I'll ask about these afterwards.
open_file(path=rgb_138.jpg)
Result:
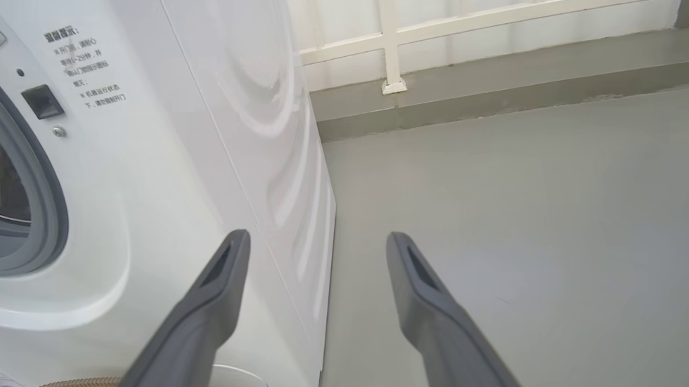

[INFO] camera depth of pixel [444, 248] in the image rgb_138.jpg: 0.64 m.
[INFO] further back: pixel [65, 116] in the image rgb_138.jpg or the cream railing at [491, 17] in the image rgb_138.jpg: The cream railing at [491, 17] in the image rgb_138.jpg.
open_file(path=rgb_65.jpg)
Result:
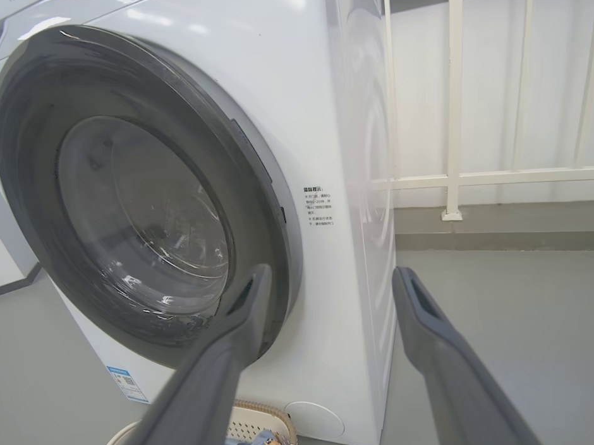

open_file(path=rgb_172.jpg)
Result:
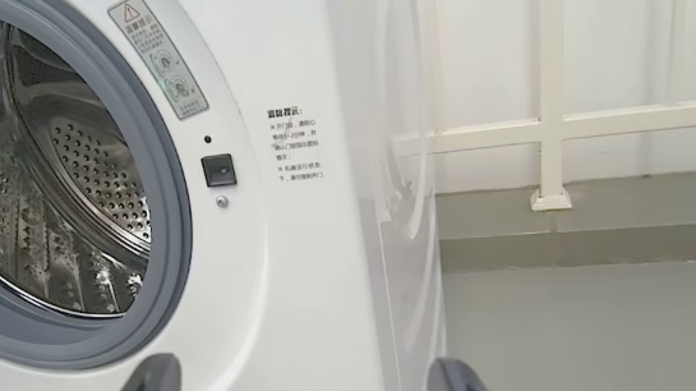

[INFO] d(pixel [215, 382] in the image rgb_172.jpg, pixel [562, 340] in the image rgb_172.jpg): 0.63 m.
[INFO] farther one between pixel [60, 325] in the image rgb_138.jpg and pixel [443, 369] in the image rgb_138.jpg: Pixel [60, 325] in the image rgb_138.jpg.
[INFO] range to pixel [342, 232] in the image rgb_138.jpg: 0.71 m.
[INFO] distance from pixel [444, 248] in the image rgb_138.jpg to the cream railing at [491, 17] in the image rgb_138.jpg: 0.63 m.
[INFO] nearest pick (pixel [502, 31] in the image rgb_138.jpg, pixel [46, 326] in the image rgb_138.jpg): Pixel [46, 326] in the image rgb_138.jpg.
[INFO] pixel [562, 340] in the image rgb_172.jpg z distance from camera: 0.95 m.
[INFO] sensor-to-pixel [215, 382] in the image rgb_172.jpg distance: 0.48 m.
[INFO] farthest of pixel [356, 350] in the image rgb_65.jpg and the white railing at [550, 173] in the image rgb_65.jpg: The white railing at [550, 173] in the image rgb_65.jpg.
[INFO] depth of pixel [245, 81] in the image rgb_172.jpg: 0.37 m.
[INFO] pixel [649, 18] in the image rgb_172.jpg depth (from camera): 1.10 m.
